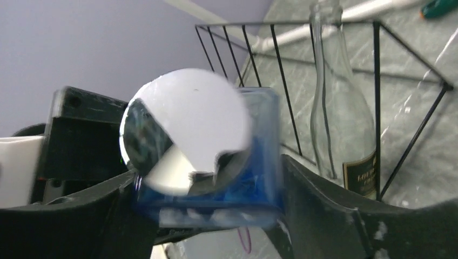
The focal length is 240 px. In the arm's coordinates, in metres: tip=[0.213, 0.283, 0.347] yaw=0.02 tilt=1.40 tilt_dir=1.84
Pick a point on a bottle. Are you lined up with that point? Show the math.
Bottle: pixel (342, 129)
Spot straight below the gripper: (428, 193)
Gap right in the picture ≈ -0.026 m
Gap up in the picture ≈ 0.072 m
Picture right, in the arm's axes = (cos(yaw), sin(yaw)) = (cos(0.02), sin(0.02)) = (1.000, 0.020)
Picture up, in the arm's axes = (-sin(yaw), cos(yaw)) = (-0.020, 1.000)
Move = gap right * picture right + gap up * picture up = -0.026 * (1.000, 0.020) + 0.072 * (-0.020, 1.000) = (-0.027, 0.071) m
Target = tip + move = (0.213, 0.283) + (-0.027, 0.071) = (0.186, 0.354) m
Distance to move = sqrt((-0.027)^2 + 0.071^2) = 0.076 m
Lined up (within 0.02 m)? 0.076 >= 0.02, so no
